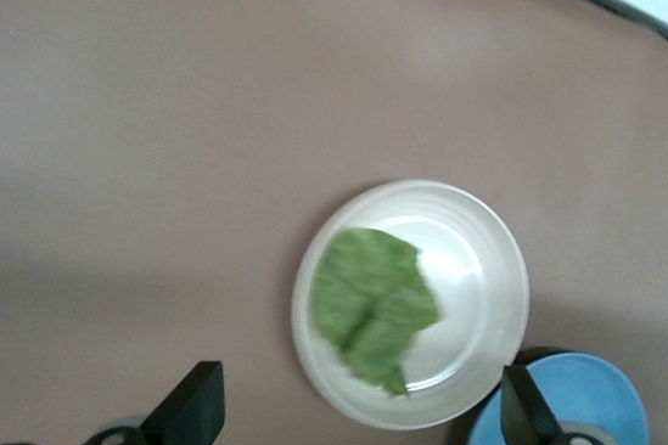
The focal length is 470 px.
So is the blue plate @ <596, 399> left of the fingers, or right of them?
right
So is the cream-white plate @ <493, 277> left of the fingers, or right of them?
right
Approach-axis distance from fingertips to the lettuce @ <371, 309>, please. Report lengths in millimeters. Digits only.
189
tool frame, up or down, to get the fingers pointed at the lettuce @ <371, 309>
down
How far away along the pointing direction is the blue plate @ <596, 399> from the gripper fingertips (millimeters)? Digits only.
270
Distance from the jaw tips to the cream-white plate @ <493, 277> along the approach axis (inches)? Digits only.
9.4
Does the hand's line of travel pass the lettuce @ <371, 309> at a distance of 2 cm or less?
nope
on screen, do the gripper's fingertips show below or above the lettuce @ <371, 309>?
below
